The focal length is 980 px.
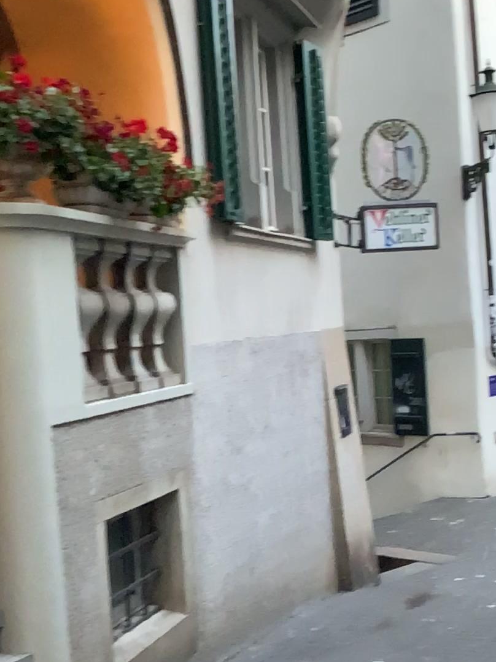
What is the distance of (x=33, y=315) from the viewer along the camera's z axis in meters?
4.10

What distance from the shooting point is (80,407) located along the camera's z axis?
4.38 m

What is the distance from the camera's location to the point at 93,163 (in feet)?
14.6

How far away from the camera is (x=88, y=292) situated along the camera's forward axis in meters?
4.81

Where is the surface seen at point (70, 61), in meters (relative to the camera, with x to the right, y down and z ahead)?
(-0.74, -1.12, 4.19)

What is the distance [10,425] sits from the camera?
412 cm

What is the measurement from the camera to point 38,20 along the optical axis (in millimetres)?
4234

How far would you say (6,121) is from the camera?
401 centimetres

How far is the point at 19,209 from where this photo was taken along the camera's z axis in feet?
13.5

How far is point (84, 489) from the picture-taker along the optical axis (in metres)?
4.40
